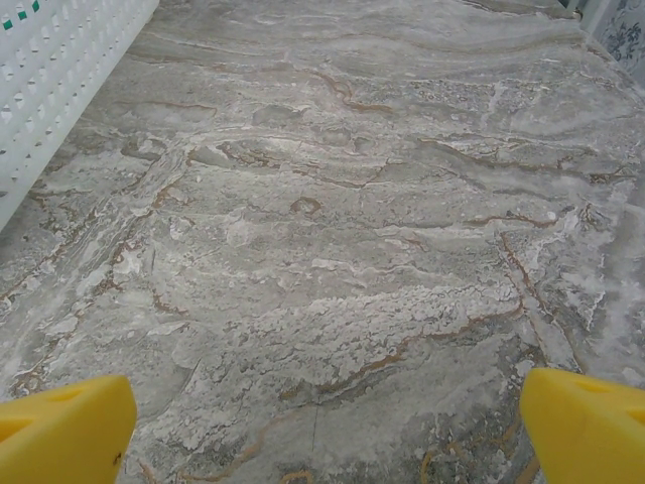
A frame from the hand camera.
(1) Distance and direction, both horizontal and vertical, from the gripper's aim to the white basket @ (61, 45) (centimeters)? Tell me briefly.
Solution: Jog 13.4 cm to the left and 7.8 cm up.
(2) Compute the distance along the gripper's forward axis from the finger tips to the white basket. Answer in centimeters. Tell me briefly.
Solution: 15.4 cm more.
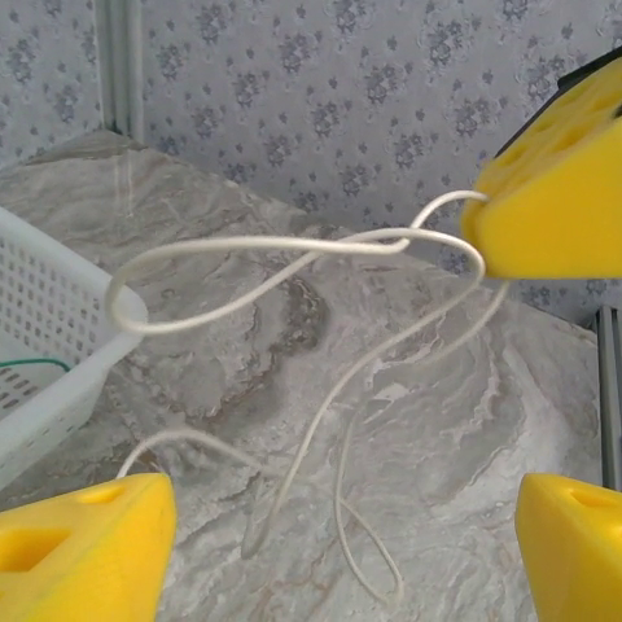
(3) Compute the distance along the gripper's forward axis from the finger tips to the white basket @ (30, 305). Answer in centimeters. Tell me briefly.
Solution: 26.8 cm more.
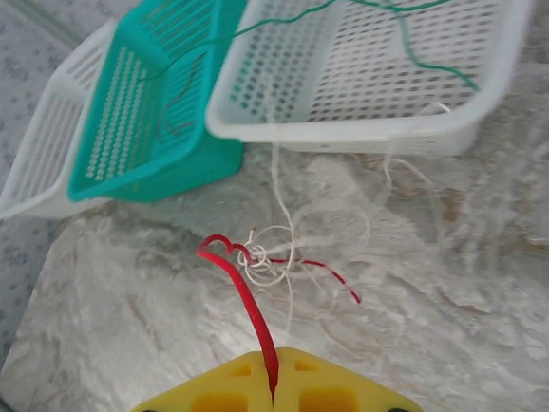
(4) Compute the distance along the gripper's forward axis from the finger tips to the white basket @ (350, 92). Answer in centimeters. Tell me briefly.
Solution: 35.9 cm more.
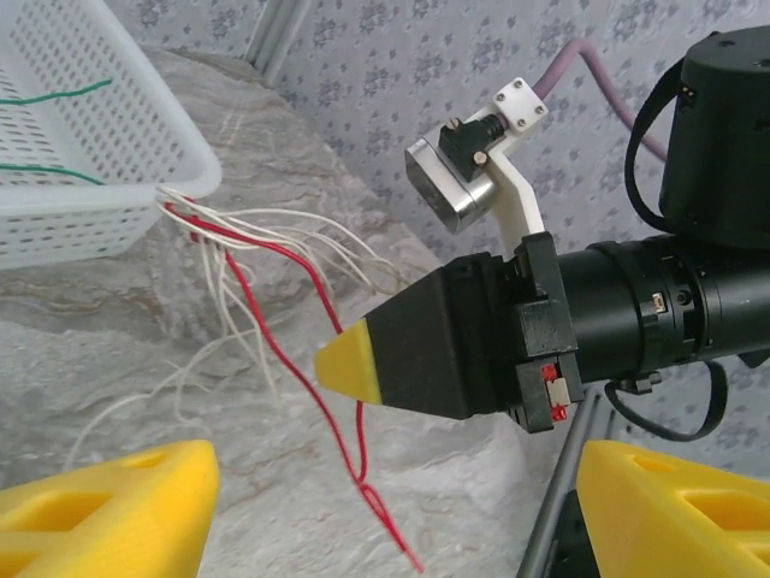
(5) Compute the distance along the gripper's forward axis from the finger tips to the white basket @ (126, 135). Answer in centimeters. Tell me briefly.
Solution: 31.5 cm more.
